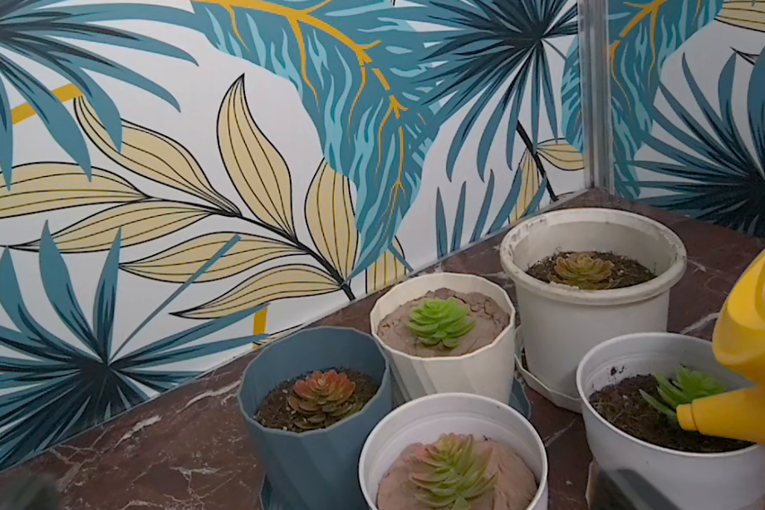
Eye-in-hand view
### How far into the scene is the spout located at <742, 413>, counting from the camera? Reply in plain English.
From the lens, the spout located at <742, 413> is about 33.8 centimeters away.

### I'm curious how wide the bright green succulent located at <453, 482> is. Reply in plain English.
The span of the bright green succulent located at <453, 482> from edge to edge is 5.7 centimeters.

